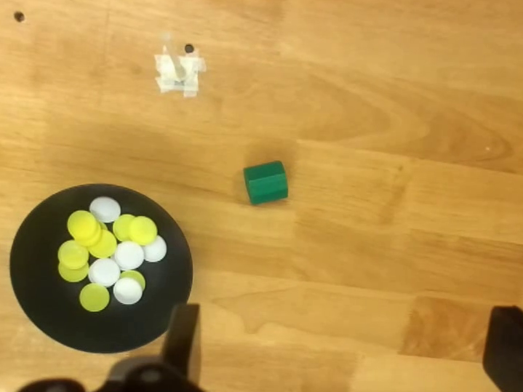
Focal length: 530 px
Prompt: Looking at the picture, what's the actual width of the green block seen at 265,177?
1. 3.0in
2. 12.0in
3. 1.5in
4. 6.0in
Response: 3

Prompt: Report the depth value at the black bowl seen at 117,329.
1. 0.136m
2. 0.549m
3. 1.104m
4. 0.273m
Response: 2

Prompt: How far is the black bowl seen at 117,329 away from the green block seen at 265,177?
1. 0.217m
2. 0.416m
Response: 1

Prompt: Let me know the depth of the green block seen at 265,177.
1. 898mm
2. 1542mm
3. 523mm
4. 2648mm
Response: 3

